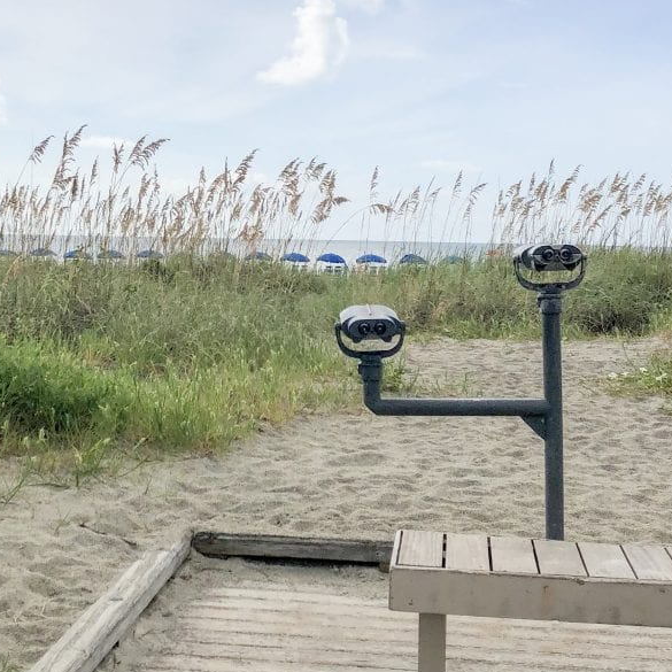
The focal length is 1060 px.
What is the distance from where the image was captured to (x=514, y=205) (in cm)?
1342

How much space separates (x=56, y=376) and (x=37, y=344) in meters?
0.98

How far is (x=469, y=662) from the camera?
3.28 metres

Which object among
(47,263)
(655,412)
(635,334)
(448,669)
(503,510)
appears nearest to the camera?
(448,669)

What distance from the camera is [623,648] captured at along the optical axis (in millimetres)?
3484

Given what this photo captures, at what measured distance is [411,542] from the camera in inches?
120

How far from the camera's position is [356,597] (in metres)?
3.92

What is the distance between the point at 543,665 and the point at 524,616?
0.58 m

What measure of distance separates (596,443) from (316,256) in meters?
7.14

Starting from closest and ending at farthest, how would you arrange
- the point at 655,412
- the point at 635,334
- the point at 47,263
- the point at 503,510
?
1. the point at 503,510
2. the point at 655,412
3. the point at 47,263
4. the point at 635,334

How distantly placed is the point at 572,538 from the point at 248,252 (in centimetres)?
654

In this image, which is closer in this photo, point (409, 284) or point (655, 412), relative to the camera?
point (655, 412)

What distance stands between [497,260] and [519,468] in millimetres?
7677

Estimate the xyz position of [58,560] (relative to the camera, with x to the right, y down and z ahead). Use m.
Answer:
(-1.09, 0.87, 4.16)

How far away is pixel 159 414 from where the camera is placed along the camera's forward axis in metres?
5.88

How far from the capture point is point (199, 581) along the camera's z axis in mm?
3986

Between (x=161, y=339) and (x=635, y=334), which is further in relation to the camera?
(x=635, y=334)

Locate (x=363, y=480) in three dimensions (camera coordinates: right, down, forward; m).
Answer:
(0.14, 0.74, 5.55)

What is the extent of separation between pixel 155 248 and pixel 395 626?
23.1 ft

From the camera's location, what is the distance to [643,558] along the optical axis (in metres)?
2.95

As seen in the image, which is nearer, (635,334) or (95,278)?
(95,278)

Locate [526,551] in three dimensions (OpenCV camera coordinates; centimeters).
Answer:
(51, 58, 299)

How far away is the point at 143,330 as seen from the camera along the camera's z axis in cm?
818
